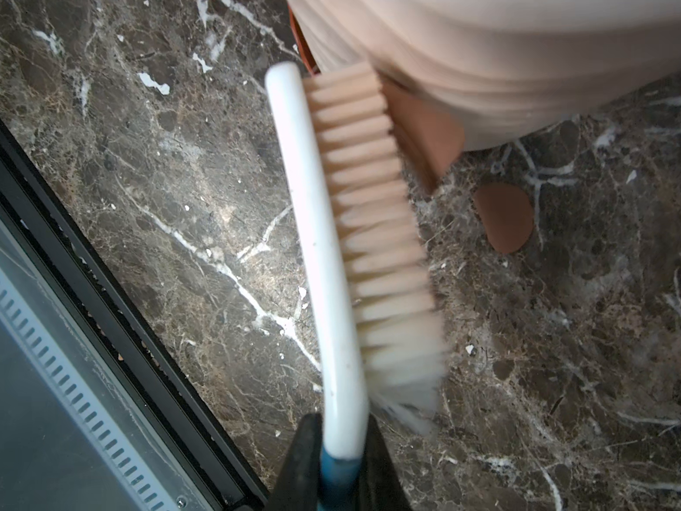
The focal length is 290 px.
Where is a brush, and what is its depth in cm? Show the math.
Position in the image: (365, 192)
Edge pixels: (309, 286), (427, 270)
Apparent span = √((427 − 309)² + (286 − 270)²) = 119 px
Real span ≈ 3.0 cm
Depth = focal length × real span ÷ apparent span = 290 × 3.0 ÷ 119 = 7.3 cm
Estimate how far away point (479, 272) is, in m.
0.225
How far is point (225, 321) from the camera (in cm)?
26.2
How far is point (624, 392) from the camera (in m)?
0.223
